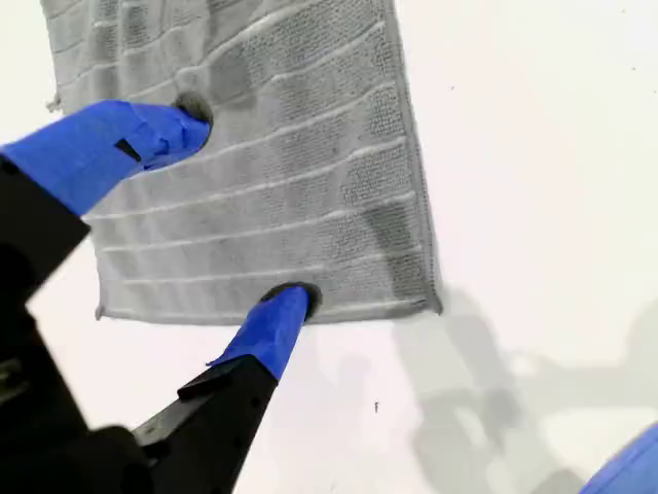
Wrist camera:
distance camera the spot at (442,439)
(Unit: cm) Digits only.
20.9

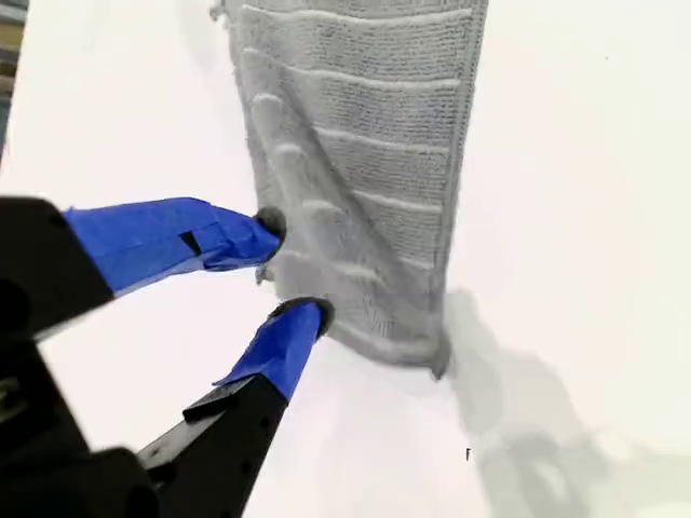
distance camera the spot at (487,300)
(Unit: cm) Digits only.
18.1

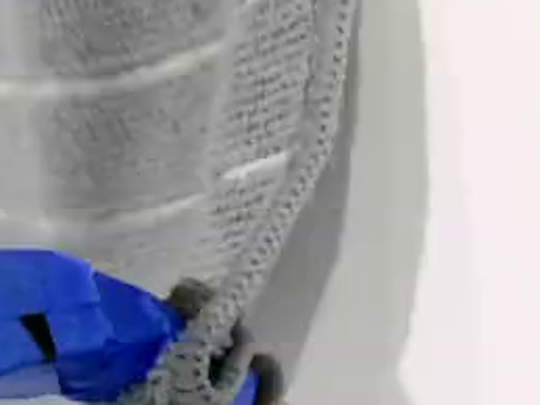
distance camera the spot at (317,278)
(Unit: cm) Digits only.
15.6

